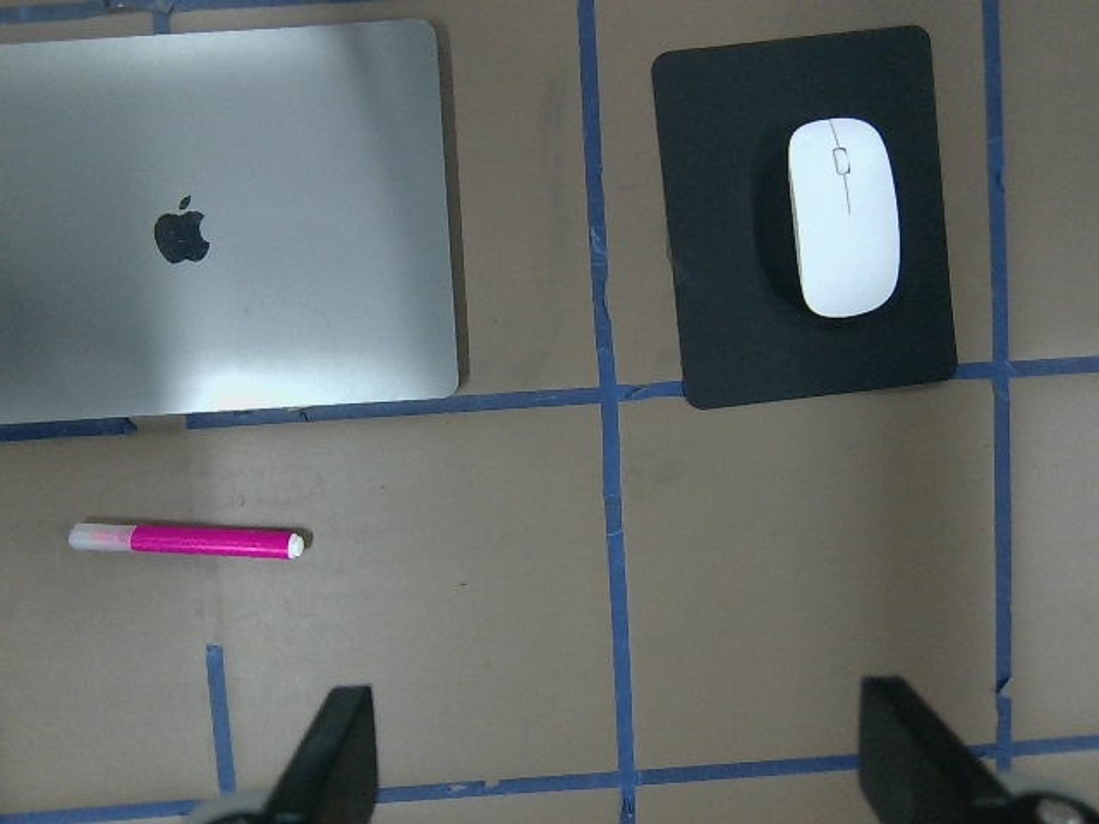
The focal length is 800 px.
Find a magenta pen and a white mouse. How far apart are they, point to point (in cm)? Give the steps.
Magenta pen: at (284, 545), depth ≈ 46.1 cm
White mouse: at (842, 172), depth ≈ 43.8 cm
Gap across the image ≈ 37.7 cm
Depth gap = 46.1 - 43.8 = 2.3 cm
Distance = √(gap across the image² + depth gap²) = √(37.7² + 2.3²) = 37.8 cm
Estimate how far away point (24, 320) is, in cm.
44.9
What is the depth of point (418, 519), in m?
0.472
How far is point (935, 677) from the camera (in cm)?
49.2
